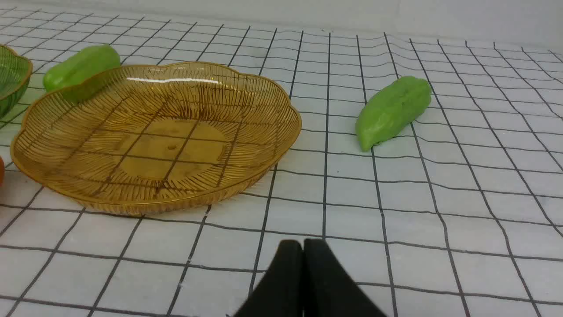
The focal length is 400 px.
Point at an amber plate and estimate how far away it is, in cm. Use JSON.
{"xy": [151, 140], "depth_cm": 40.3}
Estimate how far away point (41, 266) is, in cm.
27.4
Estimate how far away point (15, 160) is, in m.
0.305
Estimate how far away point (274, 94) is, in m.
0.430
